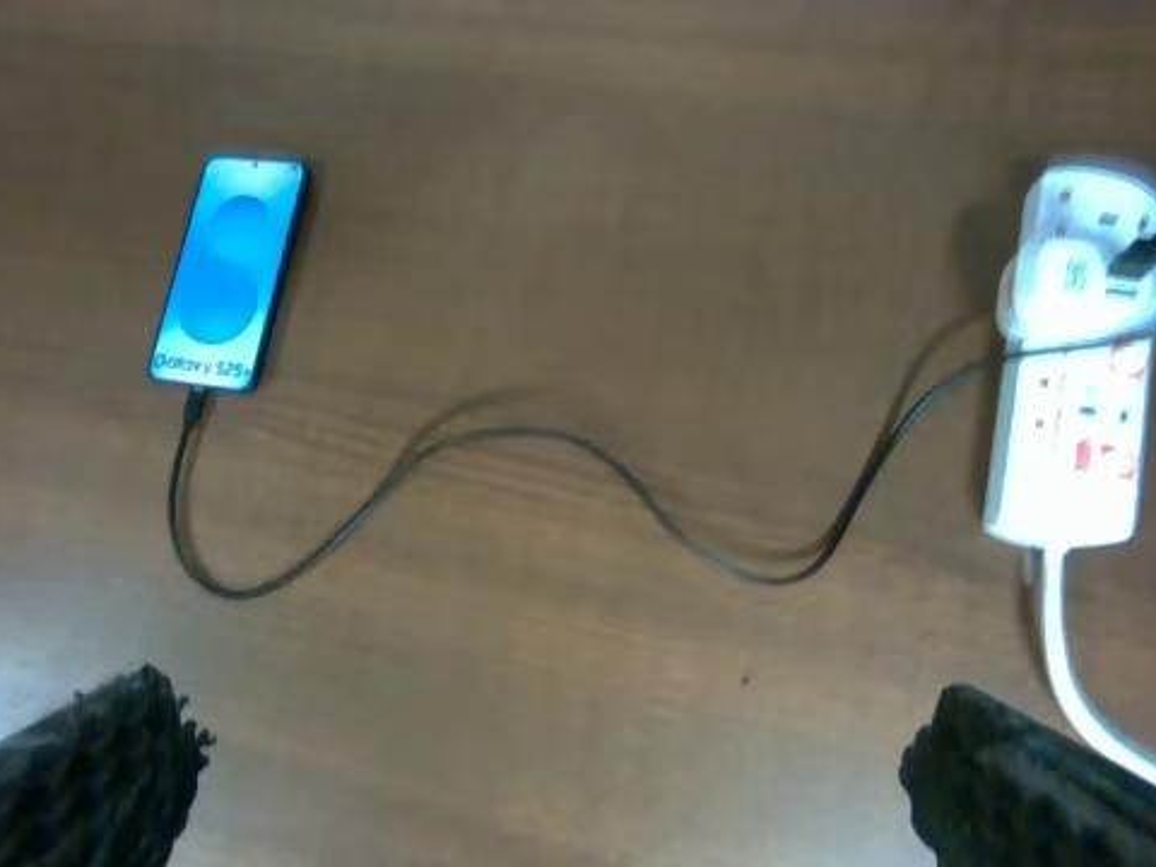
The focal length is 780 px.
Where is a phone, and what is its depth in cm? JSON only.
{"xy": [242, 229], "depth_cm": 51.0}
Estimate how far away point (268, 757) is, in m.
0.440
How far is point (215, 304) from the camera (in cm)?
50.1
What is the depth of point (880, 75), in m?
0.487
